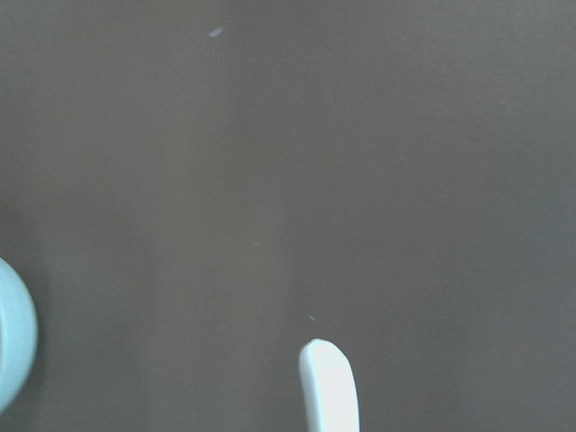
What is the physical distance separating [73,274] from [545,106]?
31.7 centimetres

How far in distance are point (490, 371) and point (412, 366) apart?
4.2 cm

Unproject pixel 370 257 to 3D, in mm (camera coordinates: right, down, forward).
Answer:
(49, 25, 285)

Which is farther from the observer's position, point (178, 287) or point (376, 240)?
point (178, 287)

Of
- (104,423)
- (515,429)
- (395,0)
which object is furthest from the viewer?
(104,423)

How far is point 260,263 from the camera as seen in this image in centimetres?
30.1

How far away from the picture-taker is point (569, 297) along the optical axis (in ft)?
0.851

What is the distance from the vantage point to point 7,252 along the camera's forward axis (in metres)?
0.345

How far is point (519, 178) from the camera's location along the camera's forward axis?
0.882ft

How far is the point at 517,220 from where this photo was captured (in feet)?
0.879

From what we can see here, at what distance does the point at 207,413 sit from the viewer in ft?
0.995

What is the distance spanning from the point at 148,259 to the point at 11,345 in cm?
9.1

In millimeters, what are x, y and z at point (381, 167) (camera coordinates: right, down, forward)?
(56, -29, 287)

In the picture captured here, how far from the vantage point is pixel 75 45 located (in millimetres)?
345

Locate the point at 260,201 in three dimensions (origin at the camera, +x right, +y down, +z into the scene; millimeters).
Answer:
(-17, -9, 304)

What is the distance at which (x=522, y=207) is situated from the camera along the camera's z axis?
0.878ft

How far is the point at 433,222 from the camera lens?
27.8 centimetres

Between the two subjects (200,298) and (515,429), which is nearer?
(515,429)

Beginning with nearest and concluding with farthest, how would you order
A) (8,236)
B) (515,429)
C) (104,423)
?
(515,429)
(104,423)
(8,236)

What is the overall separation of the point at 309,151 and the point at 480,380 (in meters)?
0.164

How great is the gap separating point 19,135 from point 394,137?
26.9cm

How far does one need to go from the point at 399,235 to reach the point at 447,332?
2.37 inches

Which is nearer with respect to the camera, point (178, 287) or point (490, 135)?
point (490, 135)
